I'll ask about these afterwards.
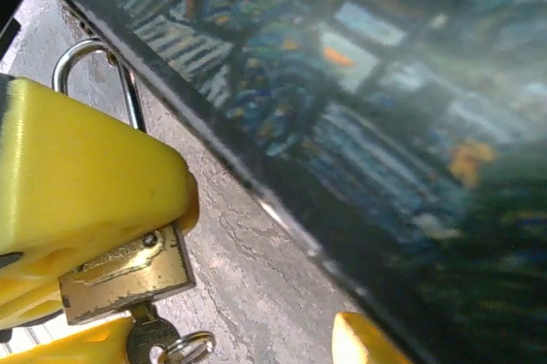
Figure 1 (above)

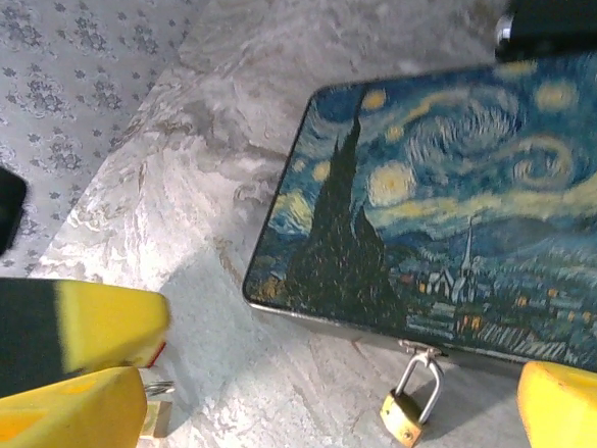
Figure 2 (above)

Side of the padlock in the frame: right.
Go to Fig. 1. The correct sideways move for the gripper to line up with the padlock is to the left.
